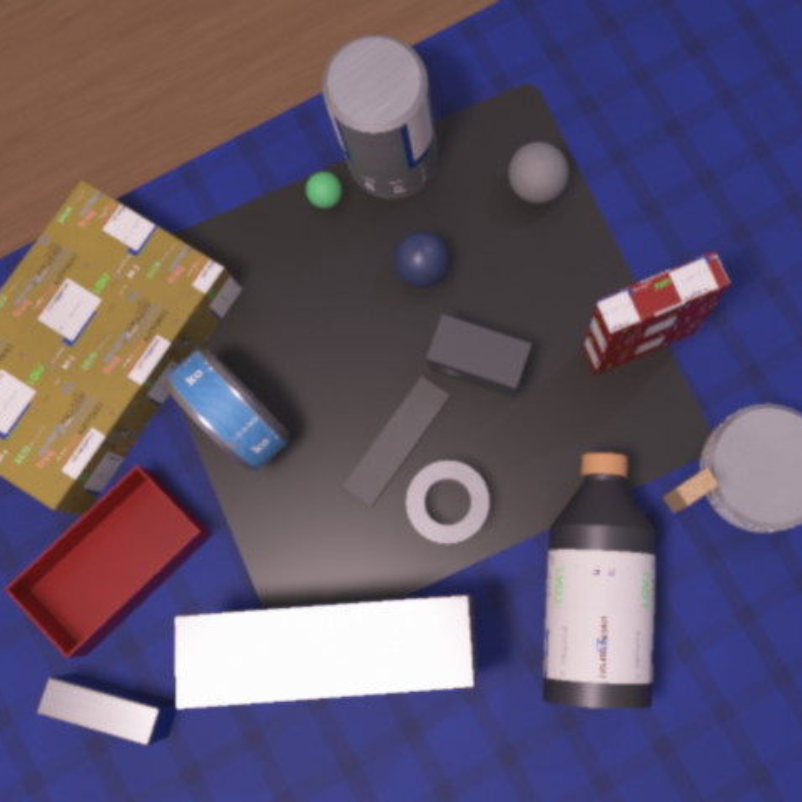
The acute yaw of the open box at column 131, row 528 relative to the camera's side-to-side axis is 44 degrees.
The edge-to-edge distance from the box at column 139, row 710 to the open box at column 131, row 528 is 13 mm.
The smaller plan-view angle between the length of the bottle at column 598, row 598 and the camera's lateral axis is 86 degrees.
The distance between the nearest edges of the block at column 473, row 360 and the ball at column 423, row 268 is 27 mm.
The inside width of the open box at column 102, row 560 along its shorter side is 59 mm.
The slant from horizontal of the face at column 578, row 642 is 26 degrees.
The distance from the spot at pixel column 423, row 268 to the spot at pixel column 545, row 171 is 108 mm.
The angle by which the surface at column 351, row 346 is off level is 0 degrees.
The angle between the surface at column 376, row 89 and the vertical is 90 degrees.
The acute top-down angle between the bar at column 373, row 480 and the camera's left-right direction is 55 degrees.
